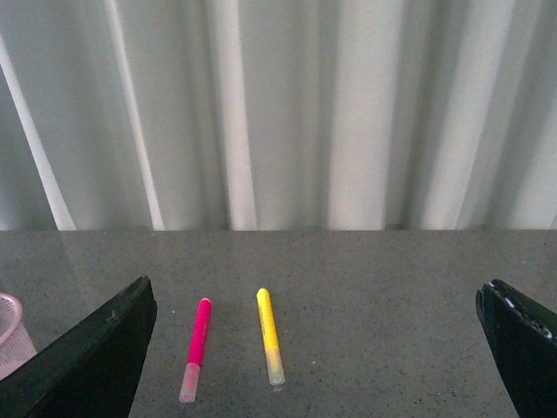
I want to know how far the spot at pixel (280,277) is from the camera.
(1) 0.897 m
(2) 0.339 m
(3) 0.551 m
(3) 0.551 m
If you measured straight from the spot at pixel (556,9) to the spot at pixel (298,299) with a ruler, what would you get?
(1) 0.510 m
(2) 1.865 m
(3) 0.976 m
(1) 0.510 m
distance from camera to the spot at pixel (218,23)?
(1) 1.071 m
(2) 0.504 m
(2) 0.504 m
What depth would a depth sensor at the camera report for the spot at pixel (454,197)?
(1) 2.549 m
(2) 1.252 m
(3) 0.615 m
(3) 0.615 m
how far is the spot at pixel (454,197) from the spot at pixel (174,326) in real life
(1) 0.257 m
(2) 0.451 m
(2) 0.451 m
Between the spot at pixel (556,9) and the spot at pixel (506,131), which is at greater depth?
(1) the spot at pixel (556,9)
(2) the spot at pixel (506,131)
(2) the spot at pixel (506,131)
